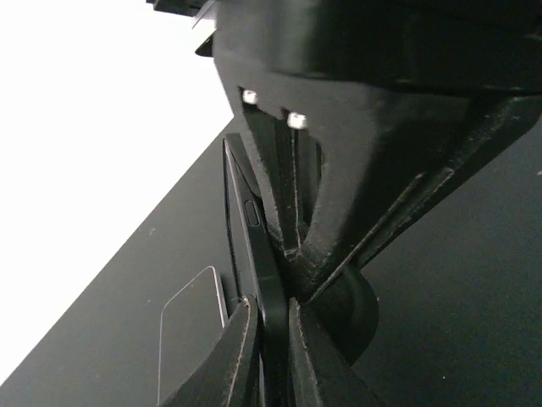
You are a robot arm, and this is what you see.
When the spot at (248, 256) and the spot at (396, 268) are compared by camera distance, the farther is the spot at (396, 268).
The spot at (510, 131) is at a depth of 7.1 centimeters.
The depth of the spot at (301, 171) is 10.8 centimeters.
The camera is separated from the spot at (156, 296) by 36.2 centimeters.
Of the spot at (503, 310) and the spot at (102, 286), the one sitting further away is the spot at (102, 286).
